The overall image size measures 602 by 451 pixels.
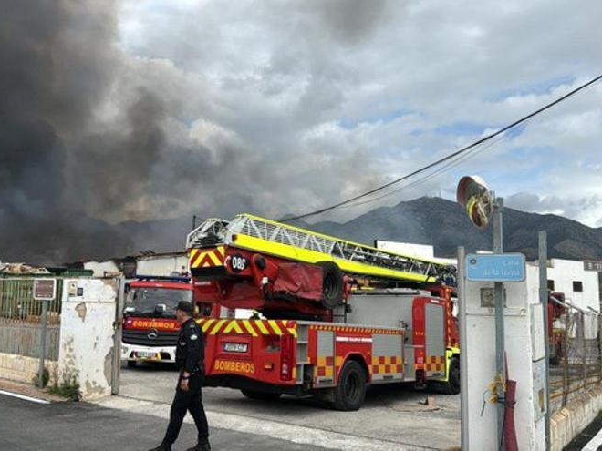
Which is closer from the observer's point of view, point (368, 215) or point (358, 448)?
point (358, 448)

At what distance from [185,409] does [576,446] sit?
180 inches

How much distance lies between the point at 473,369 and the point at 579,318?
13.7 ft

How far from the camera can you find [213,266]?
8.94 m

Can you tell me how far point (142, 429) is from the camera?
704cm

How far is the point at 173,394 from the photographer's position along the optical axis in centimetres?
984

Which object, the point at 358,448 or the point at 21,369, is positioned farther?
the point at 21,369

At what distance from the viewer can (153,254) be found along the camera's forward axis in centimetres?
3390

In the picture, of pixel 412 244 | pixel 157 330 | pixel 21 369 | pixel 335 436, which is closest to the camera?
pixel 335 436

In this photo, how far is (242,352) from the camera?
871 cm

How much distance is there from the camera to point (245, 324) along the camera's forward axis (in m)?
8.69

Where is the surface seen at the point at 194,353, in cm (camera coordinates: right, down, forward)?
(-107, 129, 600)

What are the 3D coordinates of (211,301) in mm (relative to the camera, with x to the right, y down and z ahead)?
(-1455, 1226, 9664)

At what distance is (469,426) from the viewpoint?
19.3 feet

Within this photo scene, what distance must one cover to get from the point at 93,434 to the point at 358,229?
36.2 meters

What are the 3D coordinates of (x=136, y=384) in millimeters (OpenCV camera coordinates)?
(-3028, 2920, 10935)

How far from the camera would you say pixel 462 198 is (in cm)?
567

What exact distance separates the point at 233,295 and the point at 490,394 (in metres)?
4.67

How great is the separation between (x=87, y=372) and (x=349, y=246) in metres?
5.16

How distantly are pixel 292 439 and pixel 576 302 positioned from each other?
47.6m

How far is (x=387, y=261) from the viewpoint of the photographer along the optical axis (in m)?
12.6

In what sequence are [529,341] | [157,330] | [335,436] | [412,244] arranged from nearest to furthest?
1. [529,341]
2. [335,436]
3. [157,330]
4. [412,244]
